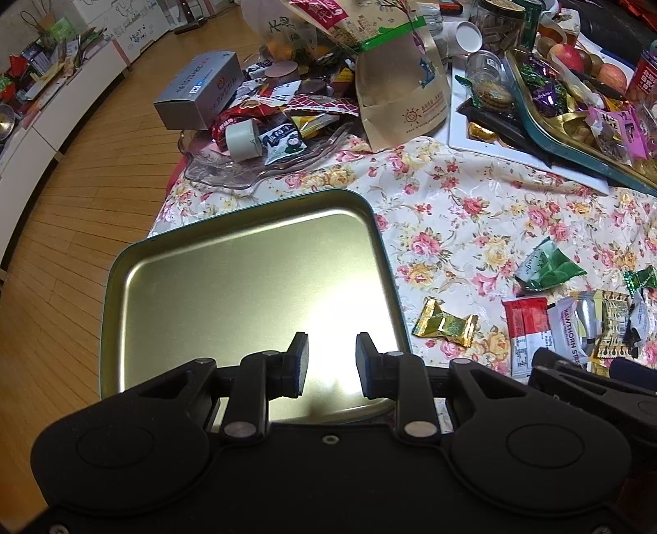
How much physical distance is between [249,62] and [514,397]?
22.61 inches

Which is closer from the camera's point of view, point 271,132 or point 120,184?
point 271,132

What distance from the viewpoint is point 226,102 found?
0.38 metres

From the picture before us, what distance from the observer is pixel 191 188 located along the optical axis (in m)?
0.35

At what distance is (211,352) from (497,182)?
355mm

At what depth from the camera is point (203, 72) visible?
337 mm

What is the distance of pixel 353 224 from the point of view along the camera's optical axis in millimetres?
307

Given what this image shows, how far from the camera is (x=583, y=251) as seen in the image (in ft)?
0.85

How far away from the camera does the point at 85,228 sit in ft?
2.73

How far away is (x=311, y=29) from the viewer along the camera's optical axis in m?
0.31

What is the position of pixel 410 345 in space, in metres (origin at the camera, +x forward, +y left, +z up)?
(0.237, -0.064, -0.063)

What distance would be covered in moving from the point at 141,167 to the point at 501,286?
3.609 ft

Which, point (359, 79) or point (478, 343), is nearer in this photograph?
point (478, 343)

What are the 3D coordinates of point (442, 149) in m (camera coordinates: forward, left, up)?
(0.311, -0.125, 0.133)

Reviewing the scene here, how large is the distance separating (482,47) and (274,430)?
56.5 cm

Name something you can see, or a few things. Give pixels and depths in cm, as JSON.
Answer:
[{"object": "grey box", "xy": [197, 90], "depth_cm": 32.2}, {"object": "empty gold metal tray", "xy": [230, 279], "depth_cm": 30.3}]

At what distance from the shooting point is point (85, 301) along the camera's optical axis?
711 millimetres

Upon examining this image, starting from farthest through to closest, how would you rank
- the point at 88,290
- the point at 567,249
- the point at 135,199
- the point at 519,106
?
the point at 135,199 → the point at 88,290 → the point at 519,106 → the point at 567,249
